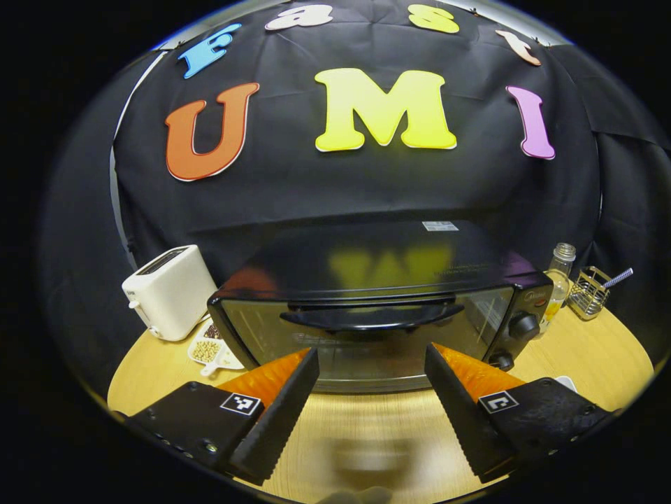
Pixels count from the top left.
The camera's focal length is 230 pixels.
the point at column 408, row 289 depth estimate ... 156 mm.
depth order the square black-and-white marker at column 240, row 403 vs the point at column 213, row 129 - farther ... The point at column 213, row 129.
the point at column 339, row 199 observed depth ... 488 mm.
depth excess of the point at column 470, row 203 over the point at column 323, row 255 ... 231 mm.
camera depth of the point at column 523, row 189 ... 433 mm.
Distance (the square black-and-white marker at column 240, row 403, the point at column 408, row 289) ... 137 mm.
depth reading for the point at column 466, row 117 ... 392 mm.
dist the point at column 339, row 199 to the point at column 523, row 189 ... 514 mm.
